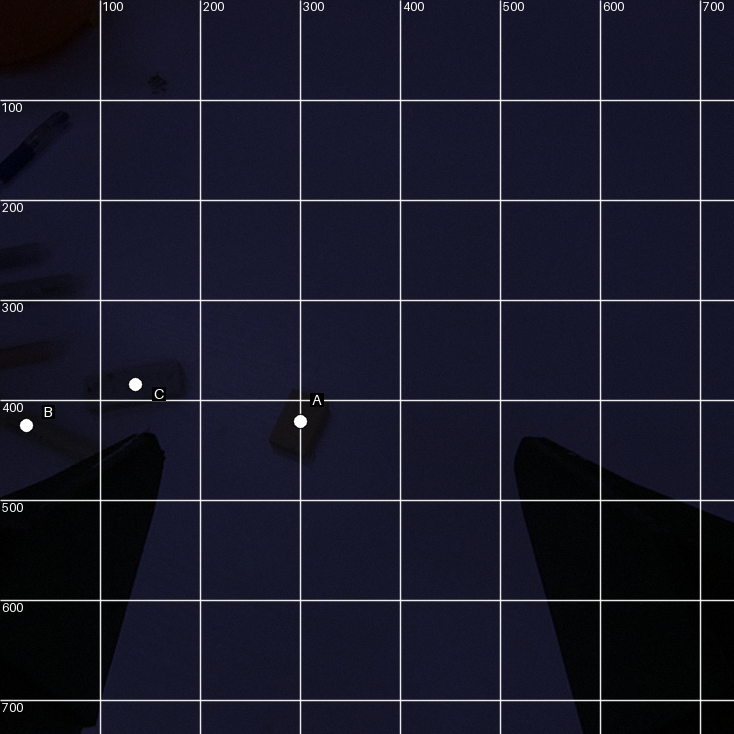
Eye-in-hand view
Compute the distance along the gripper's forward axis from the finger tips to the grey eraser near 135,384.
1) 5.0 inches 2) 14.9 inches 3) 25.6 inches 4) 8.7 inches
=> 1) 5.0 inches
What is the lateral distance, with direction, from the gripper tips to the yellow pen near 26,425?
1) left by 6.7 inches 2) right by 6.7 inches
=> 1) left by 6.7 inches
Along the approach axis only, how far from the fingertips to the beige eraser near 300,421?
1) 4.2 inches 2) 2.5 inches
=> 1) 4.2 inches
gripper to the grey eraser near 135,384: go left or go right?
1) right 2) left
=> 2) left
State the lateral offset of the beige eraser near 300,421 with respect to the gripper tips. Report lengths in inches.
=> left by 0.7 inches
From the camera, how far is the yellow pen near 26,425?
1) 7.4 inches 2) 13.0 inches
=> 2) 13.0 inches
